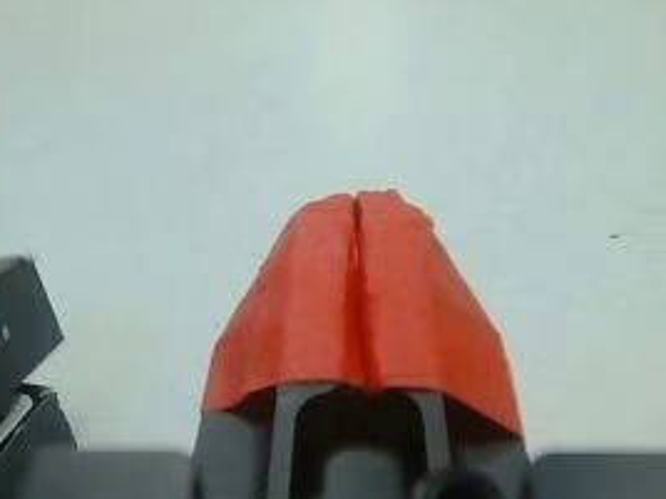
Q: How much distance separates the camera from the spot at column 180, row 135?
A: 13.4in
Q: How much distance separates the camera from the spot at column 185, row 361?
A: 8.3in
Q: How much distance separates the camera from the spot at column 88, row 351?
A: 8.6in
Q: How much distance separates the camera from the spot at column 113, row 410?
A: 7.7in
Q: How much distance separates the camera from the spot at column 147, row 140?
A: 13.3in
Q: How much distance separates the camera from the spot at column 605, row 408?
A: 7.1in
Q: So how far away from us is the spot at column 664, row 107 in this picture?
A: 12.4in
